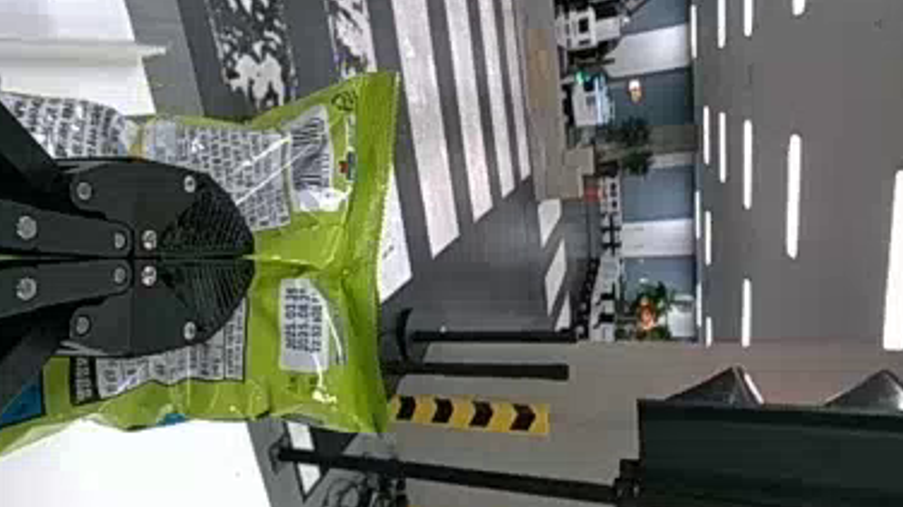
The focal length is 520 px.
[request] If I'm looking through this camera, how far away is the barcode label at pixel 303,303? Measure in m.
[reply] 0.188 metres
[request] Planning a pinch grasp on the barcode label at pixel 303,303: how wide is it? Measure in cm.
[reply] 1.6 centimetres
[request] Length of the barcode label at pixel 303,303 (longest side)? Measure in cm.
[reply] 3.3 centimetres
